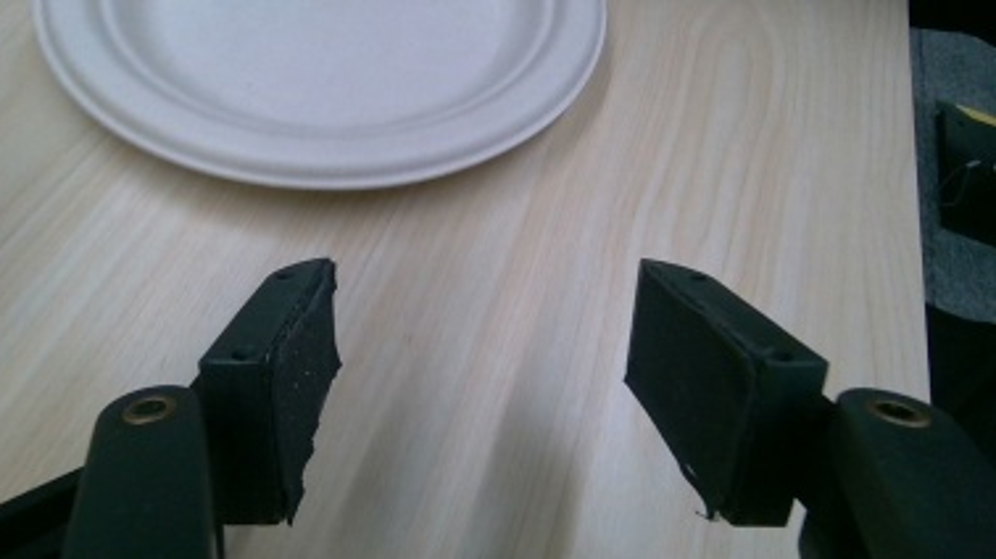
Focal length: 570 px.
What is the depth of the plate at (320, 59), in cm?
16.0
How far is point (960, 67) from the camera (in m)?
1.11
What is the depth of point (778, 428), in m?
0.07
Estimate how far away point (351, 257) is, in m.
0.14
